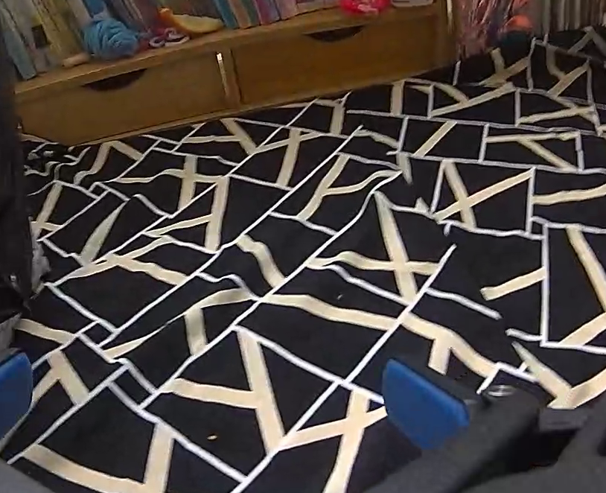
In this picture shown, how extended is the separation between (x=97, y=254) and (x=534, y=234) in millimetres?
319

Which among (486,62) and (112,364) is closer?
(112,364)

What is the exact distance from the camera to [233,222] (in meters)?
0.418

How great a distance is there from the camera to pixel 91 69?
533mm

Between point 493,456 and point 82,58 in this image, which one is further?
point 82,58

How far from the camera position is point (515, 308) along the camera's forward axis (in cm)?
31.0

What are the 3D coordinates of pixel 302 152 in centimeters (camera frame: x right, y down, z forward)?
(0.0, -8.3, 48.9)

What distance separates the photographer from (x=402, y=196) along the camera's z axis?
0.414m

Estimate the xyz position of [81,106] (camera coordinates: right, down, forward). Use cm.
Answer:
(-23.3, -14.9, 54.5)

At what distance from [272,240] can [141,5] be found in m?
0.342

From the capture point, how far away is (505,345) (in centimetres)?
29.0

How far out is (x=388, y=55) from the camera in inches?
22.53

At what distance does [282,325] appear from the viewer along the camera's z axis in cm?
32.5

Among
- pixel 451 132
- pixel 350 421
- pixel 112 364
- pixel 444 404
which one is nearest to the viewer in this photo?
pixel 444 404

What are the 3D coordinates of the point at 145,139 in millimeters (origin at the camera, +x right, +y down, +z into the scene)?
(-159, -109, 544)

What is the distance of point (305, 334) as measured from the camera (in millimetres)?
318

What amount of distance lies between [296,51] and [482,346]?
1.266 feet

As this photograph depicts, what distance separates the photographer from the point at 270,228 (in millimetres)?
406

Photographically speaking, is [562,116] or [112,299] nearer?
[112,299]

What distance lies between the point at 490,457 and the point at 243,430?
21.4 centimetres

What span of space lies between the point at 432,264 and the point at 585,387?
5.13 inches

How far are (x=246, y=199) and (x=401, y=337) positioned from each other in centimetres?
19.0

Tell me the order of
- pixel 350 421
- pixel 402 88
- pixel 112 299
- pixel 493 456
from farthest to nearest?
pixel 402 88
pixel 112 299
pixel 350 421
pixel 493 456
